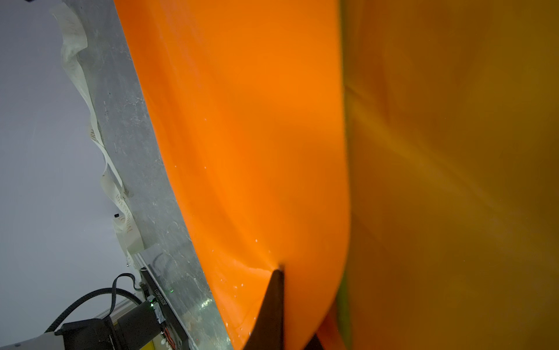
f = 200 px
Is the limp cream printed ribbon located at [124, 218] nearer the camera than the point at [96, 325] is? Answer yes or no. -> no
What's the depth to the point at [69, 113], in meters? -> 0.43m
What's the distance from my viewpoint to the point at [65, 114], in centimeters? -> 43cm
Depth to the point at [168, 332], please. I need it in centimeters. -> 36cm
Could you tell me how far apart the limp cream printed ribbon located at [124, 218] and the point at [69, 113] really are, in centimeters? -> 26cm
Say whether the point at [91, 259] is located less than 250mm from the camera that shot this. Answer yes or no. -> no
